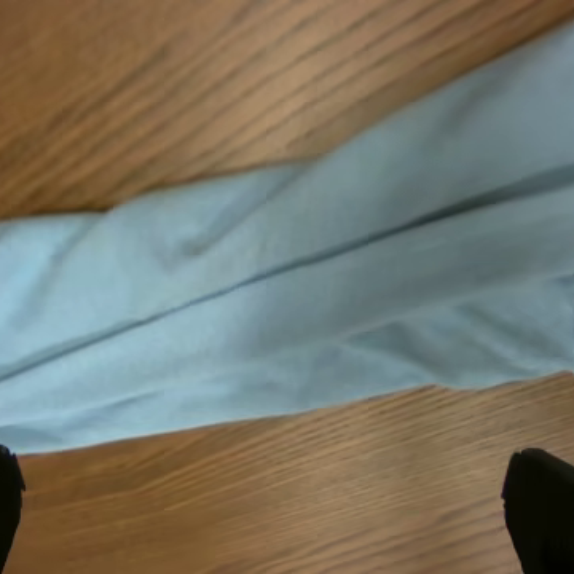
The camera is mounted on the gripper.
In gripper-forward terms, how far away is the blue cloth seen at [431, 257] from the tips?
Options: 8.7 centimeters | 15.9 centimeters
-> 15.9 centimeters
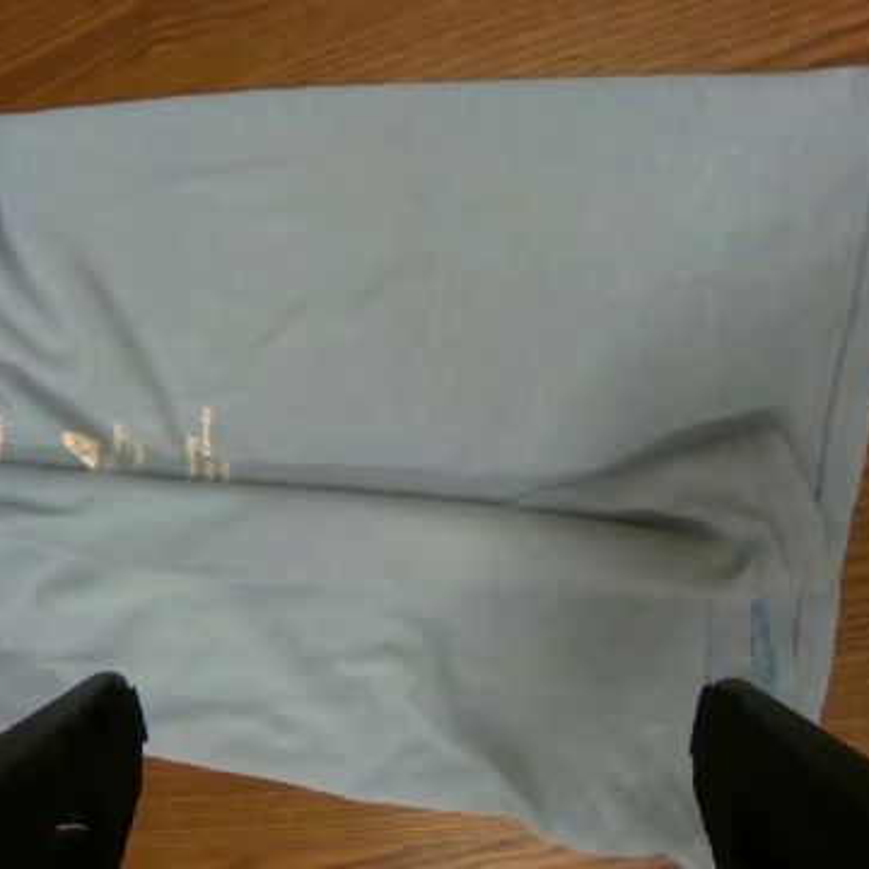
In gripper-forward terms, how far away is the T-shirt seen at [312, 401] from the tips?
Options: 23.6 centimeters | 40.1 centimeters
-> 23.6 centimeters
